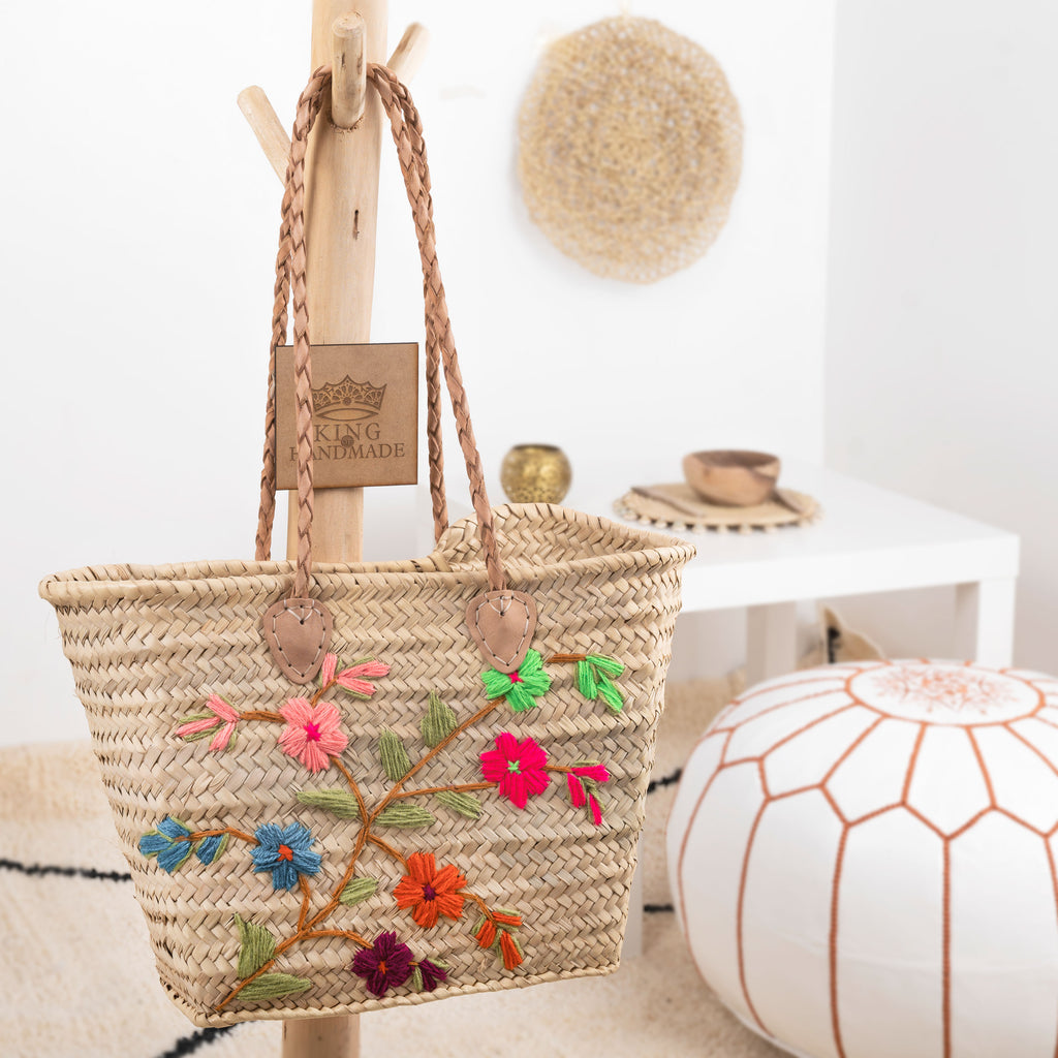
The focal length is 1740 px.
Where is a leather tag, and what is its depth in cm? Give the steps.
Position in the image: (352, 415)
Edge pixels: (293, 488), (412, 343)
Size in pixels = √((412 - 293)² + (488 - 343)²) = 188 px
Actual size ≈ 13.9 cm
Distance from the camera = focal length · actual size / size in pixels = 1740 · 13.9 / 188 = 128.6 cm
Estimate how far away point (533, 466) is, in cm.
222.3
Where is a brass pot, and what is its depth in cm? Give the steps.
Position in the image: (535, 474)
Edge pixels: (499, 474), (572, 474)
Size in pixels = 572 - 499 = 73 px
Actual size ≈ 9.3 cm
Distance from the camera = focal length · actual size / size in pixels = 1740 · 9.3 / 73 = 221.7 cm
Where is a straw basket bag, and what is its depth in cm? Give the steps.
Position in the image: (381, 724)
Edge pixels: (344, 1006), (403, 88)
Size in pixels = √((403 - 344)² + (1006 - 88)²) = 920 px
Actual size ≈ 64.9 cm
Distance from the camera = focal length · actual size / size in pixels = 1740 · 64.9 / 920 = 122.7 cm
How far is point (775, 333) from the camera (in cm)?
281.0
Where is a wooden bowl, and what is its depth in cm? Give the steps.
Position in the image: (733, 476)
Edge pixels: (684, 473), (778, 479)
Size in pixels = √((778 - 684)² + (479 - 473)²) = 94 px
Actual size ≈ 12.0 cm
Distance from the camera = focal length · actual size / size in pixels = 1740 · 12.0 / 94 = 222.1 cm
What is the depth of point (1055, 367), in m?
2.292
